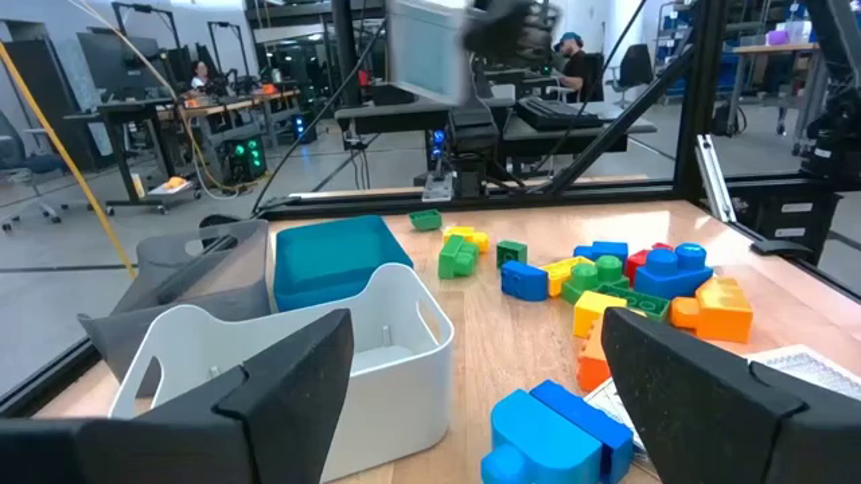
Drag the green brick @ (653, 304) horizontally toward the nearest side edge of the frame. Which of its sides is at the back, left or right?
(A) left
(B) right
A
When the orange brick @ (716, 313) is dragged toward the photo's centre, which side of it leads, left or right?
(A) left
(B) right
A
